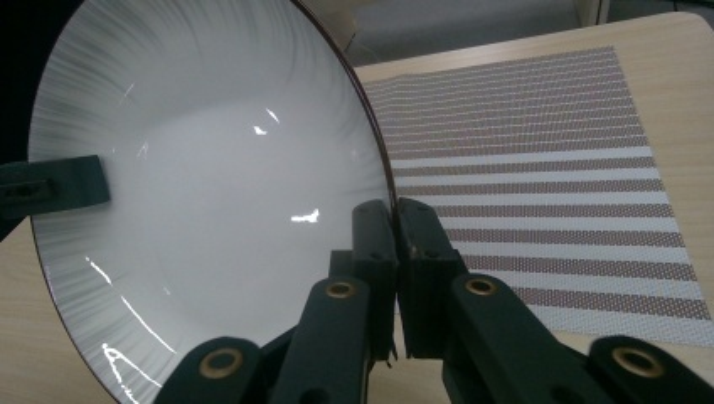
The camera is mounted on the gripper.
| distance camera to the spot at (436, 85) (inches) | 16.5 |
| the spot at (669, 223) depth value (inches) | 9.1 |
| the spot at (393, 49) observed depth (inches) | 81.5 |
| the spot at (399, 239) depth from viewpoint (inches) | 3.6 |
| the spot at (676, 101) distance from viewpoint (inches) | 11.6 |
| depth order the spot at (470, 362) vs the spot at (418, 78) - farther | spot at (418, 78) |
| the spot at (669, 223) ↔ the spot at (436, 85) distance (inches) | 10.3 |
